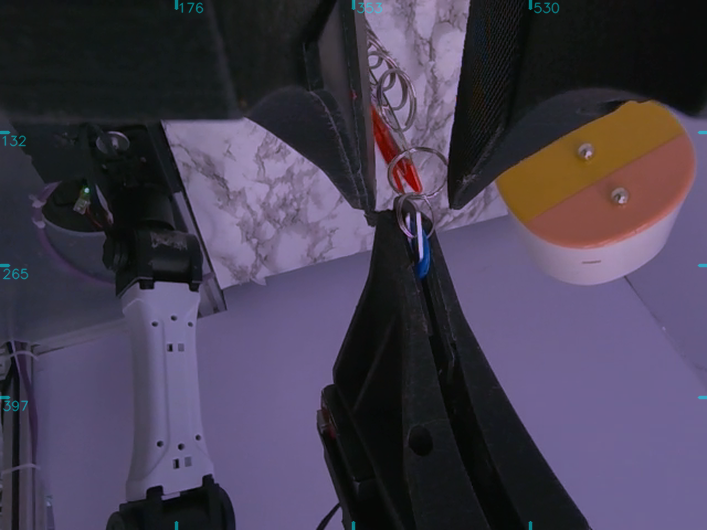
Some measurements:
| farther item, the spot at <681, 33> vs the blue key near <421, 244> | blue key near <421, 244> |
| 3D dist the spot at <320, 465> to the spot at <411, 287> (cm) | 61 |
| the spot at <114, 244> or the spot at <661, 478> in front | spot at <114, 244> |
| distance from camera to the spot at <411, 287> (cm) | 17 |
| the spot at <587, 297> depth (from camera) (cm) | 89 |
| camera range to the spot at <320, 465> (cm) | 71 |
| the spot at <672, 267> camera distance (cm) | 80 |
